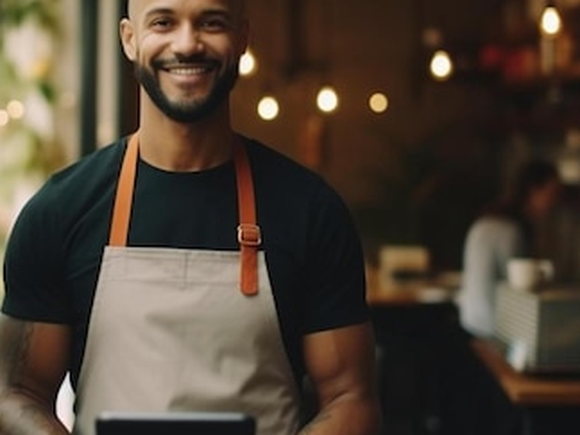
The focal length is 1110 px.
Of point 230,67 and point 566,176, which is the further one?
point 566,176

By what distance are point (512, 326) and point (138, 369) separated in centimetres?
286

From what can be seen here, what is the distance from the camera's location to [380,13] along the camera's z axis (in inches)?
340

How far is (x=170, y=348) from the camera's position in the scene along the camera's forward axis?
1.80 meters

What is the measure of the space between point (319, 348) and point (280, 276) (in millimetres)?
138

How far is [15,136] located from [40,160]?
18cm

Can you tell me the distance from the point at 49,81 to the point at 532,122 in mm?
3314

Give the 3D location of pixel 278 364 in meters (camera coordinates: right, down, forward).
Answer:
(-0.02, 0.24, 1.84)

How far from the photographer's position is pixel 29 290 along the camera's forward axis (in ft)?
5.93

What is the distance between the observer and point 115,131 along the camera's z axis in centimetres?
698

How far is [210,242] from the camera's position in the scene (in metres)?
1.83

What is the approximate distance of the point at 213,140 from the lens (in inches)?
72.5

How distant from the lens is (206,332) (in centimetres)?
181

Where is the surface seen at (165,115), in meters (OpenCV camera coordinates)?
(-0.20, -0.16, 1.77)

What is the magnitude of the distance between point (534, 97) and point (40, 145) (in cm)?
367

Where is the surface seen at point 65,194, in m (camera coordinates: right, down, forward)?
(-0.38, -0.04, 1.85)

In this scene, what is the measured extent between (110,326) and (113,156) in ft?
0.95

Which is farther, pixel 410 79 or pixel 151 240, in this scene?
pixel 410 79

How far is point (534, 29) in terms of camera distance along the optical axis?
7.18 m

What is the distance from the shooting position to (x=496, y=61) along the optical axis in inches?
313

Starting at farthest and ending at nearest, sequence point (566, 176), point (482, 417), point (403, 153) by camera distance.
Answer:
point (403, 153) > point (566, 176) > point (482, 417)

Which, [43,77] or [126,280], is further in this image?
[43,77]

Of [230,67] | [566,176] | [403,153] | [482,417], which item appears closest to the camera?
[230,67]
